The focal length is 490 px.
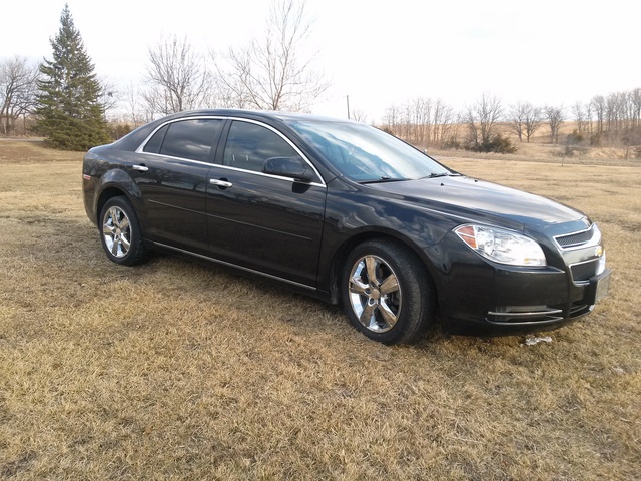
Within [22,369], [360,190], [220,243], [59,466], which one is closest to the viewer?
[59,466]

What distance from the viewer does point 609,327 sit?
3699 millimetres

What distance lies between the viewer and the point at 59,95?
3425cm

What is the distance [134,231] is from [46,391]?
231 cm

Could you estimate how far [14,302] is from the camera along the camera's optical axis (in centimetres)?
380

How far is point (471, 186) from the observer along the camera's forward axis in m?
3.74

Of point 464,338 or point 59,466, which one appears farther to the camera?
point 464,338

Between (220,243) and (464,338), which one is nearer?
(464,338)

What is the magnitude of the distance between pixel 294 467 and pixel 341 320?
1634 mm

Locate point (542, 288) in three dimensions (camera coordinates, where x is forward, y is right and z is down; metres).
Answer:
(2.81, 1.27, 0.27)

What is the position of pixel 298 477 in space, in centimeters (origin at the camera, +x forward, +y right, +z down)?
(203, -9, 98)

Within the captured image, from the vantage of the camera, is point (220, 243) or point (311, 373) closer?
point (311, 373)

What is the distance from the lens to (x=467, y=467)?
6.97ft

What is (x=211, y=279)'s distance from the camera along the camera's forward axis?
179 inches

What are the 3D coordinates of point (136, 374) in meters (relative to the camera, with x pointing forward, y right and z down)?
(2.77, -1.04, 0.76)

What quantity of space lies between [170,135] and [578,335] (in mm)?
3759

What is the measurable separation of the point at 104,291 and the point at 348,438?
8.88ft

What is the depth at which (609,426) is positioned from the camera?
7.97 ft

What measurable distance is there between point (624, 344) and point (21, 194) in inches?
437

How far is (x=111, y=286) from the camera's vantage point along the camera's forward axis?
4211 mm

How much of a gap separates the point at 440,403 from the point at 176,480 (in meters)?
1.36

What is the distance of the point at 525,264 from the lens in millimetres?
2807

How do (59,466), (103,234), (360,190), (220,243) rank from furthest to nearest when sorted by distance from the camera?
(103,234) > (220,243) > (360,190) > (59,466)
